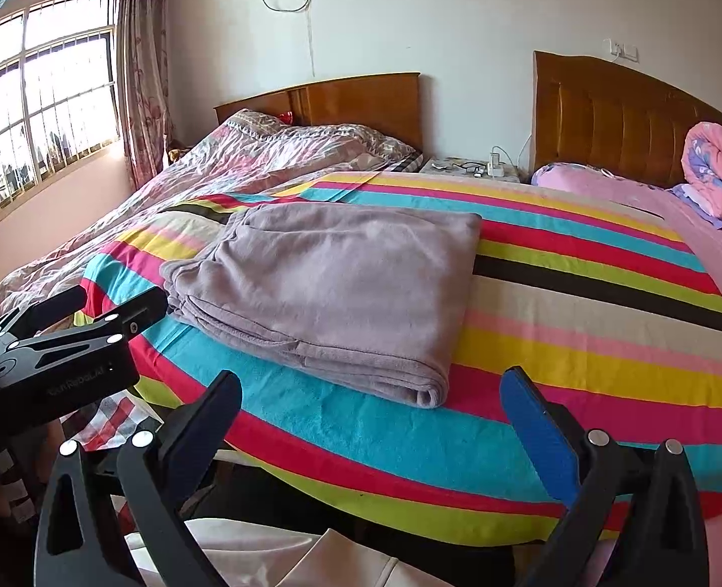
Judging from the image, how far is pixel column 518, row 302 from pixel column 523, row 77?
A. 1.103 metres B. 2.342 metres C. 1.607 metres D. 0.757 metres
C. 1.607 metres
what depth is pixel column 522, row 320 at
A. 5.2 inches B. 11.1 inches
B. 11.1 inches
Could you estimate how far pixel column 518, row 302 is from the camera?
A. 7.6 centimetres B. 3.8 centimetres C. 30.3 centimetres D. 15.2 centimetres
C. 30.3 centimetres
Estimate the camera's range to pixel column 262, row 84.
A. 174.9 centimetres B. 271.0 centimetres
A. 174.9 centimetres
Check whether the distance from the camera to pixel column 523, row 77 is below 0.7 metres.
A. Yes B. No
B. No
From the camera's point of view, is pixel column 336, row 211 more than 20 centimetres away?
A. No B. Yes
B. Yes
